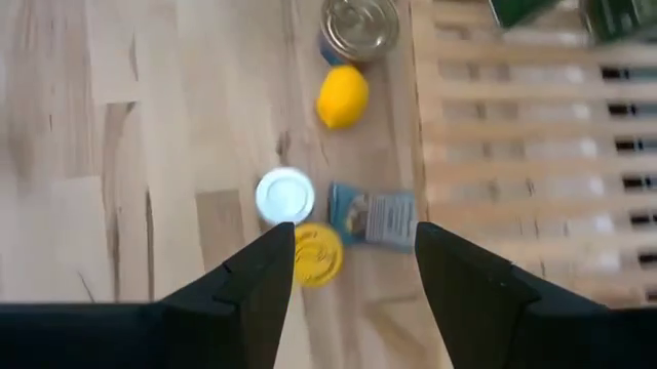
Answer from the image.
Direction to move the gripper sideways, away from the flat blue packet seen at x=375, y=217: left.
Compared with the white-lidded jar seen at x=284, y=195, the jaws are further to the right in the image.
